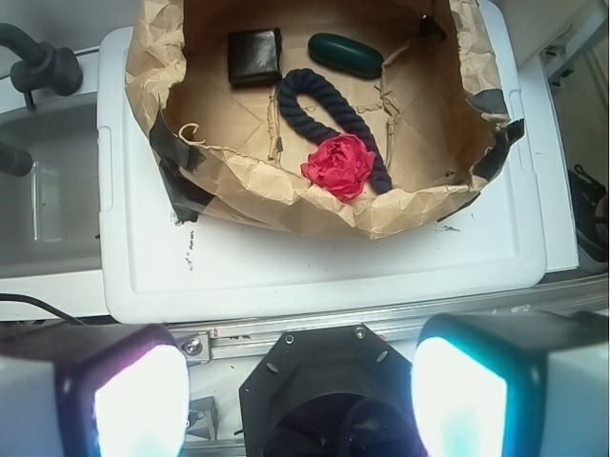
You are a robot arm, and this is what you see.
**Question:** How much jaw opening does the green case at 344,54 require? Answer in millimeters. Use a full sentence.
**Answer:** To fit around the green case at 344,54, the fingers should spread 29 millimetres.

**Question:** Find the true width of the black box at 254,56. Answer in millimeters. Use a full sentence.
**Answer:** A gripper closing on the black box at 254,56 needs an opening of about 45 millimetres.

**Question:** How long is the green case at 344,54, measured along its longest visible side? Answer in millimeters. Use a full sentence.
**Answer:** The object referred to as the green case at 344,54 is roughly 70 millimetres long.

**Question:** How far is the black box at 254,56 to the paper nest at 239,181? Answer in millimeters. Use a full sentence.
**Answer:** The segment joining the black box at 254,56 and the paper nest at 239,181 has a length of 160 millimetres.

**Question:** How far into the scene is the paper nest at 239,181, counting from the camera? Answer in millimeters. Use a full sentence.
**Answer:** The paper nest at 239,181 appears at a camera distance of 170 millimetres.

